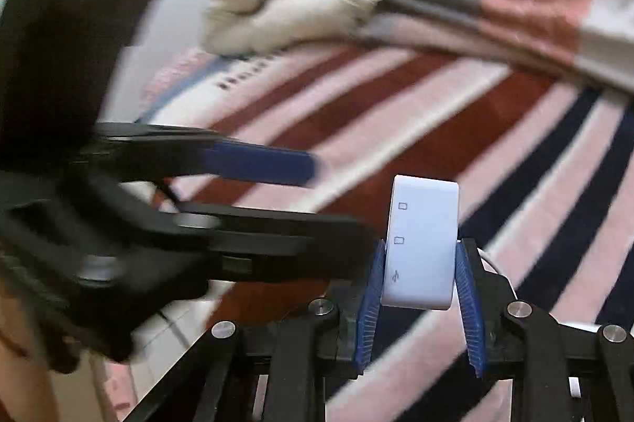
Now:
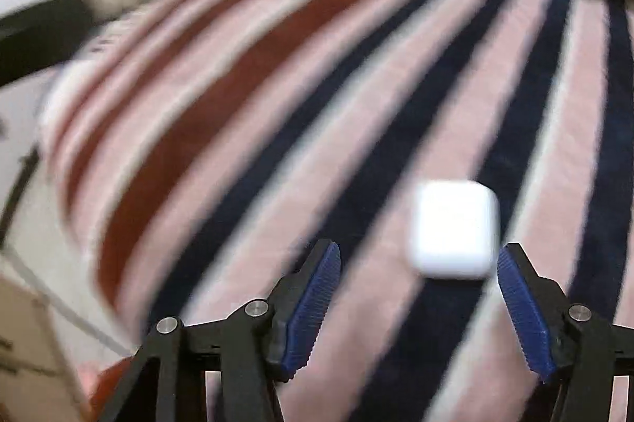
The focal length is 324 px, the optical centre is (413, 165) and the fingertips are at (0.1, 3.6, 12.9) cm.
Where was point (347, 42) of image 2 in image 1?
[498, 171]
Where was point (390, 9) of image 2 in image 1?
[537, 143]
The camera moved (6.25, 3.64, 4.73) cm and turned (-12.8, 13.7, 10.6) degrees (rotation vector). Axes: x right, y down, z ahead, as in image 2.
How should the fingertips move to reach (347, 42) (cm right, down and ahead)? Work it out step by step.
Same point in image 1: (498, 171)
Lens distortion: too large to triangulate
Estimated depth ~ 26.0 cm
Right of the camera ~ -5.7 cm
Down from the camera ~ -10.6 cm
From the fingertips = (right, down, depth) - fingertips = (-5.7, -10.6, 26.0) - (0.1, 3.6, 12.9) = (-5.8, -14.2, 13.1) cm
Between the fingers? no
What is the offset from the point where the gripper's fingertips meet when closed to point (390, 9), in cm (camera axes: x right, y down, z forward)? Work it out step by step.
Same point in image 1: (537, 143)
Lens distortion: too large to triangulate
Estimated depth ~ 28.8 cm
Right of the camera ~ -2.2 cm
Down from the camera ~ -15.2 cm
From the fingertips = (right, down, depth) - fingertips = (-2.2, -15.2, 28.8) - (0.1, 3.6, 12.9) = (-2.3, -18.8, 15.9) cm
Between the fingers? no
